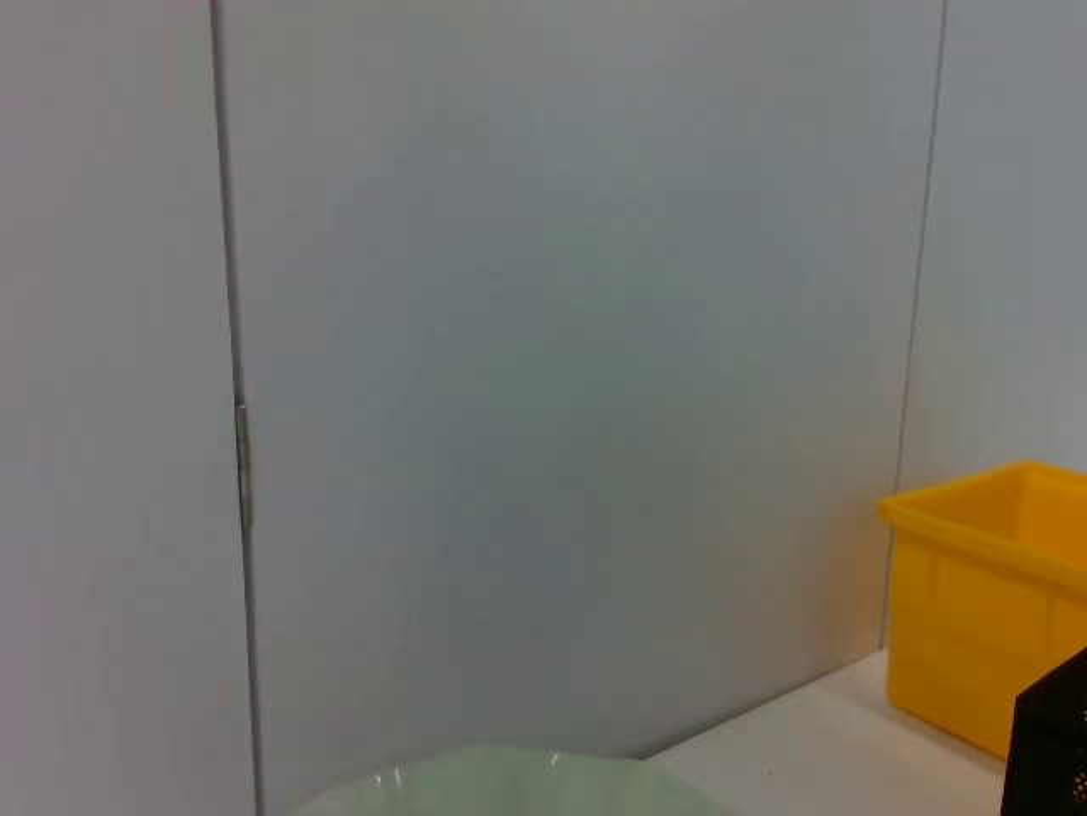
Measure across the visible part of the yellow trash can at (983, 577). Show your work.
Real size ≈ 15.0 cm
Endpoints: (983, 475), (983, 747)
Size in pixels = 747 − 475 = 272 px
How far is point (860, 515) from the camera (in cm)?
60.2
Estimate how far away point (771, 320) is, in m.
0.522
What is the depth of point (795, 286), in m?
0.528
